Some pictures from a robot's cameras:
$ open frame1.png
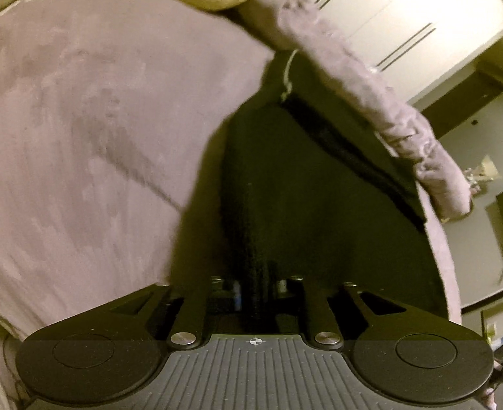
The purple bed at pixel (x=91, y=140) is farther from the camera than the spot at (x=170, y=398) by 128 mm.
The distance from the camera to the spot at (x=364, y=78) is 597 mm.
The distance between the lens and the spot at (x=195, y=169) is 218 mm.
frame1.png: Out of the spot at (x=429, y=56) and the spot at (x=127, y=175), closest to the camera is the spot at (x=127, y=175).
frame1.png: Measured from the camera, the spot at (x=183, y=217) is 192 mm away.
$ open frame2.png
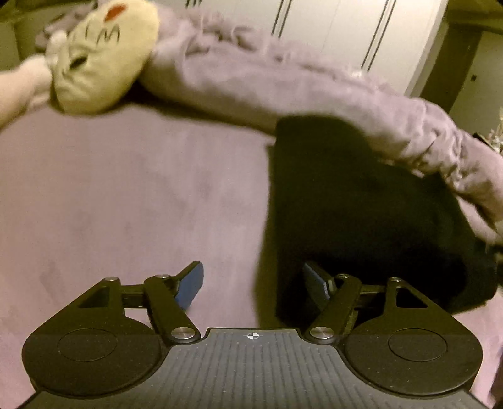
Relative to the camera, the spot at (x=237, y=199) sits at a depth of 281 mm.
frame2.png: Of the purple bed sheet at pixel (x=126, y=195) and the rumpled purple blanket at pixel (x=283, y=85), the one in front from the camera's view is the purple bed sheet.
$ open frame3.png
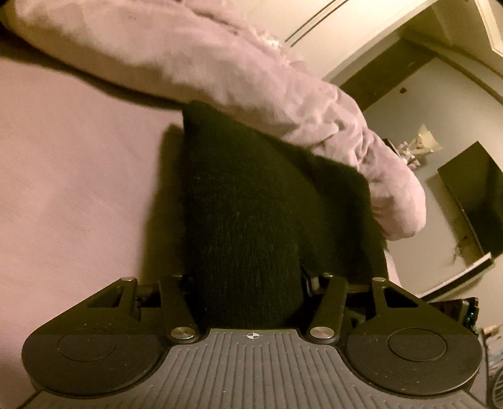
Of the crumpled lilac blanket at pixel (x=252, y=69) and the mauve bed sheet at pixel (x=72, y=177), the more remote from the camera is the crumpled lilac blanket.
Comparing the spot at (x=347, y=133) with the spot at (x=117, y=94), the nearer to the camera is the spot at (x=117, y=94).
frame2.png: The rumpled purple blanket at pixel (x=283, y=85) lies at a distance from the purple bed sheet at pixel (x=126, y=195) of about 330 mm.
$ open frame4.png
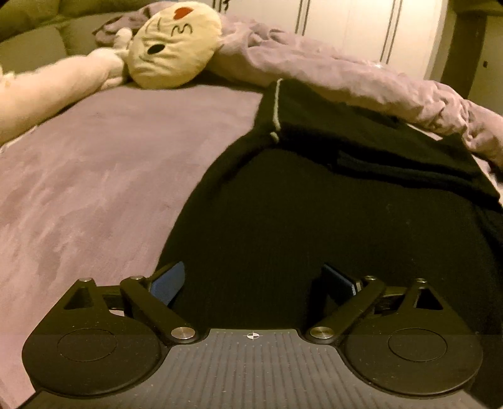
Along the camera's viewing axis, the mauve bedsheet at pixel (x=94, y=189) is 209 mm out.
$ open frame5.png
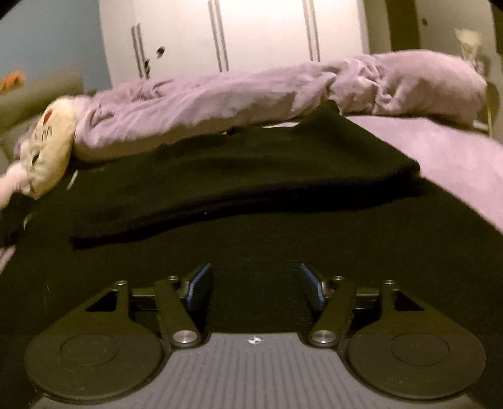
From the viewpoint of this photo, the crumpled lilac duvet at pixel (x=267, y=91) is 458 mm away.
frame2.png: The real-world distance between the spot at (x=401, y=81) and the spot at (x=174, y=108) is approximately 2079 mm.
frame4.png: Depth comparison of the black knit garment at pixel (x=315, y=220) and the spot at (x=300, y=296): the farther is the black knit garment at pixel (x=315, y=220).
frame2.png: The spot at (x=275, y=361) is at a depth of 51 mm.
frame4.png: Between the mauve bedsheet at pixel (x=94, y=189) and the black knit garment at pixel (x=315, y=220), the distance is 222 mm.
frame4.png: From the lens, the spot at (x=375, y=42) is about 1473 mm away.
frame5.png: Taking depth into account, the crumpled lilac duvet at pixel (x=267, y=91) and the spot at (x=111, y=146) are 376 mm apart.
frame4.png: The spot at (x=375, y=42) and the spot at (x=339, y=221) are 2202 mm apart.
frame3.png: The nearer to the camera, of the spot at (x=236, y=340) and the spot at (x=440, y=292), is the spot at (x=236, y=340).
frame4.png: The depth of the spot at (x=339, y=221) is 194 mm.
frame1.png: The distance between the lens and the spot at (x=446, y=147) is 2463 mm.
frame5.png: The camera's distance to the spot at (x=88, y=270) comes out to 153 mm.
